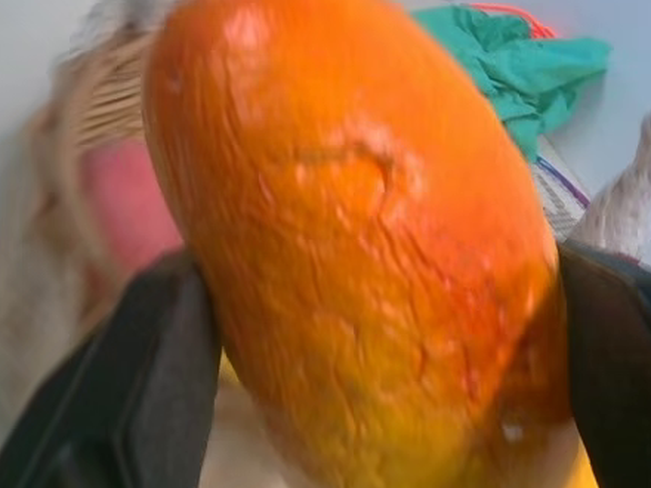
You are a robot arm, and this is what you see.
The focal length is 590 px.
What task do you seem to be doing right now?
I seem to be gripping a piece of fruit to pick it up or move it.

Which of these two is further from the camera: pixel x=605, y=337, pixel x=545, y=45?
pixel x=545, y=45

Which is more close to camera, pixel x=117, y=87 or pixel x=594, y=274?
pixel x=594, y=274

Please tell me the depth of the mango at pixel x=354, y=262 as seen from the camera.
~73 mm

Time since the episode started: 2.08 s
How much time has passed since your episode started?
2.08 s

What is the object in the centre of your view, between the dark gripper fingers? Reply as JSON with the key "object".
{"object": "wrinkled orange fruit, likely a mango"}

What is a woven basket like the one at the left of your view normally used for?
Holding or carrying things

